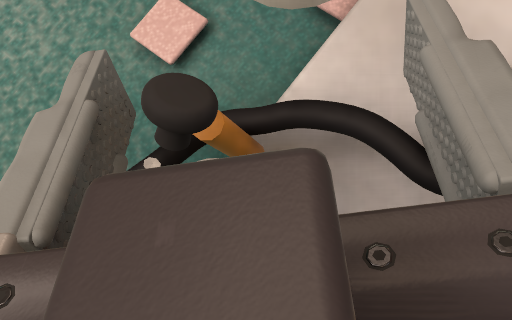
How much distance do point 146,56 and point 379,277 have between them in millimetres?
191

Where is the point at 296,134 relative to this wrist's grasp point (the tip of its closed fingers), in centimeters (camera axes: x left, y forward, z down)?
(-1.6, 3.3, 2.3)

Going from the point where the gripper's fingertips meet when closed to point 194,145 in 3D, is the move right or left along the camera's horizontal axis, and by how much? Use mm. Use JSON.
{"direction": "left", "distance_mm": 23}

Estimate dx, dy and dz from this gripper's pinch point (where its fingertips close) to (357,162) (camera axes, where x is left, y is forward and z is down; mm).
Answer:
(-39, 26, 34)

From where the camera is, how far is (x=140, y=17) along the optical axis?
9.30 inches

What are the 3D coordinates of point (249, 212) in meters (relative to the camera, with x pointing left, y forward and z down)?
(0.001, 0.051, 0.006)

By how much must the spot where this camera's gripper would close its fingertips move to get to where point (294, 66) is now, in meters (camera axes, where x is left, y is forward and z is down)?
(-0.017, 0.061, -0.010)

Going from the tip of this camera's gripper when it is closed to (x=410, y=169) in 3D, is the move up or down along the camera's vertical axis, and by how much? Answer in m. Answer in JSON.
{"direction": "down", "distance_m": 0.036}

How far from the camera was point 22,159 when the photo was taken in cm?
11.7

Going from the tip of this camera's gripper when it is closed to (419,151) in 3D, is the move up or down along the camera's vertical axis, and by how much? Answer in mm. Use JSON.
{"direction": "down", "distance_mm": 31}

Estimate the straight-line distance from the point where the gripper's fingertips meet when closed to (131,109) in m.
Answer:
0.048

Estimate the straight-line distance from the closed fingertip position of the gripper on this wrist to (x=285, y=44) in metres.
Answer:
0.069

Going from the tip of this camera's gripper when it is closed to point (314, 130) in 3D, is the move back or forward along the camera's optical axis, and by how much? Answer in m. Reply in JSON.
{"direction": "forward", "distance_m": 0.032}

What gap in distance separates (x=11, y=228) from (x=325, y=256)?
0.081 m

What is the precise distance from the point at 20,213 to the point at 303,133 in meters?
0.113

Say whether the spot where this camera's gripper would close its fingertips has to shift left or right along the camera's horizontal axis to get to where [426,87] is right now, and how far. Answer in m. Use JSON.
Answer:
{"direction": "right", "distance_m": 0.046}

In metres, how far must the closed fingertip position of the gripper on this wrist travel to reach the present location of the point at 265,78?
0.062

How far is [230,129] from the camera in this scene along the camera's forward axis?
0.133 meters

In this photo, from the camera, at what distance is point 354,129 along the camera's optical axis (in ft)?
0.486

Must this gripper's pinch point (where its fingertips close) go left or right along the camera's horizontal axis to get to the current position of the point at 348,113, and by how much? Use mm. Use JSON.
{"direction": "right", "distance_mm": 29}
